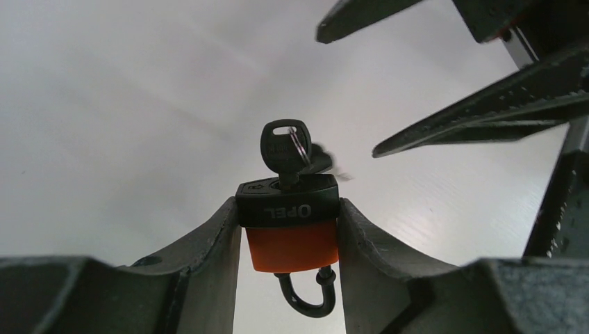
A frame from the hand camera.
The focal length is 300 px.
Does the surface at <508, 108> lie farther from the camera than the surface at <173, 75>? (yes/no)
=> No.
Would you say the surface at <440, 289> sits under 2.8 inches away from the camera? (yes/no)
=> Yes.
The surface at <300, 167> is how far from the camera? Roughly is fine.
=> ~5 inches.
